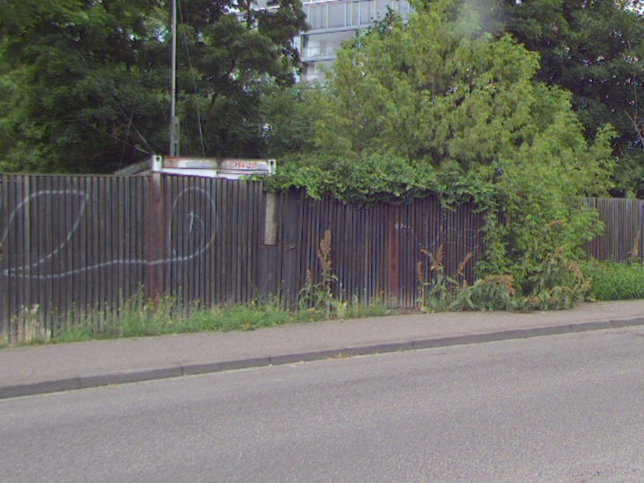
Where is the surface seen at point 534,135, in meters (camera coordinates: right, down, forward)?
(4.56, -2.19, 15.14)

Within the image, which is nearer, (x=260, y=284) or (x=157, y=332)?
(x=157, y=332)

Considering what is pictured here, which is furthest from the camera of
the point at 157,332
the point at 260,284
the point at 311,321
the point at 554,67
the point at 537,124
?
the point at 554,67

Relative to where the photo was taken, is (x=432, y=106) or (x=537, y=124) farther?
(x=537, y=124)

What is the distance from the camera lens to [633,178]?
19548mm

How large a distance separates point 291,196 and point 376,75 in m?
6.92

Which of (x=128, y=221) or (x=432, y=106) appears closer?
(x=128, y=221)

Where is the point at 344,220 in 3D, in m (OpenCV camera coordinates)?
(0.38, -0.33, 11.79)

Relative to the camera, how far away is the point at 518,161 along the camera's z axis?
525 inches

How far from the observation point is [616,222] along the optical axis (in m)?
15.4

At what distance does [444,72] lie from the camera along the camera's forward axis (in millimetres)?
16332

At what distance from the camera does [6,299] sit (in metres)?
9.33

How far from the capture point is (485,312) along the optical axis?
11316mm

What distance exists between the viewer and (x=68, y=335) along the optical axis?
30.6ft

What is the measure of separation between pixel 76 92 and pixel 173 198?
17.6 metres

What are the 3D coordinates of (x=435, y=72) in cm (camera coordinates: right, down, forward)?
(259, -367, 1626)

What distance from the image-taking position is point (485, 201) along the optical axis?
1310cm

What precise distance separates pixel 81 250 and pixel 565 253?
8208mm

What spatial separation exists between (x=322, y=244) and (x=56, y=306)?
376 centimetres

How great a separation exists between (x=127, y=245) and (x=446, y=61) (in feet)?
27.0

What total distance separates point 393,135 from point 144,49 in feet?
56.3

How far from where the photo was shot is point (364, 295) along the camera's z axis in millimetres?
11948

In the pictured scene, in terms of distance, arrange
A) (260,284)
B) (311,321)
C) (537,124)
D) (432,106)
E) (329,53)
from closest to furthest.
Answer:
1. (311,321)
2. (260,284)
3. (432,106)
4. (329,53)
5. (537,124)
